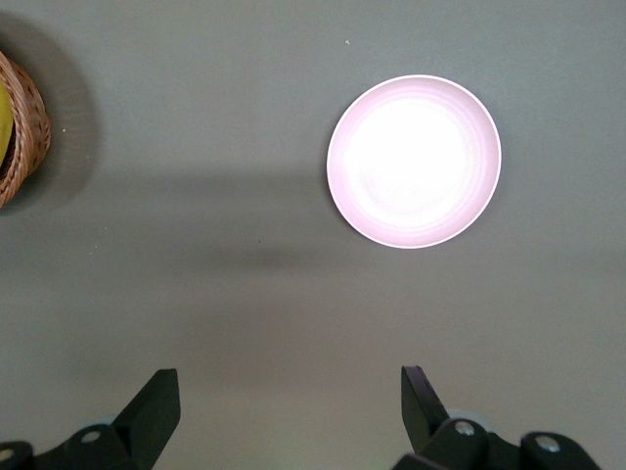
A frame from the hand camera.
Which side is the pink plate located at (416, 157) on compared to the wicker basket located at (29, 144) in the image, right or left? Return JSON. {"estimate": "right"}
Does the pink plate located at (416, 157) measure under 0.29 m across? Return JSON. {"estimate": true}
